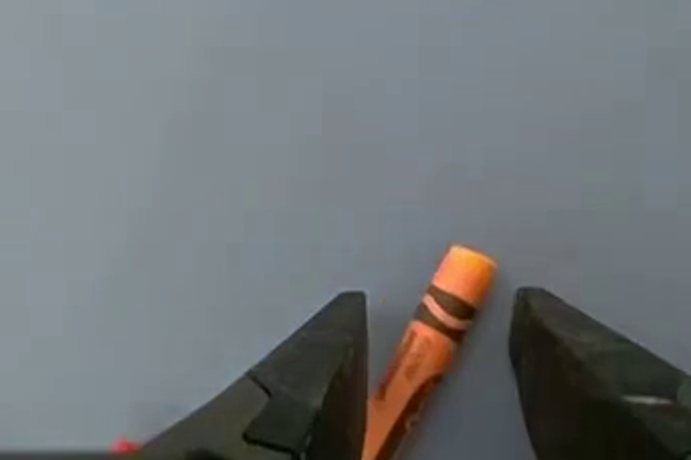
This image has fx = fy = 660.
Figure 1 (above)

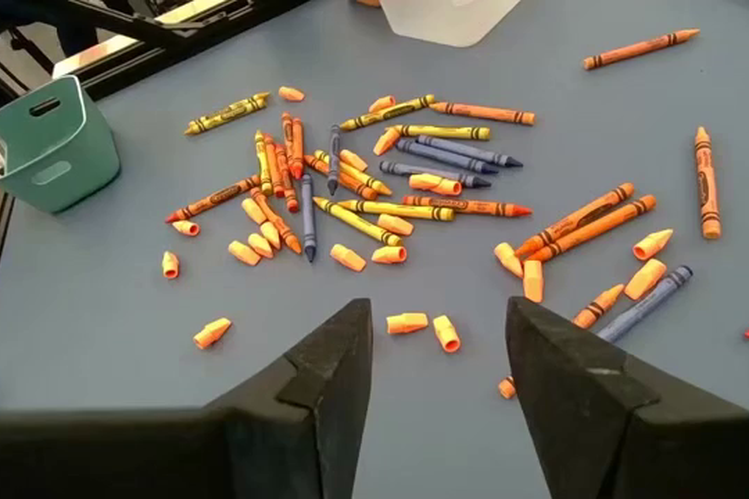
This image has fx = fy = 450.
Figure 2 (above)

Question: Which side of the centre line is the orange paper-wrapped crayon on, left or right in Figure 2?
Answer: Right

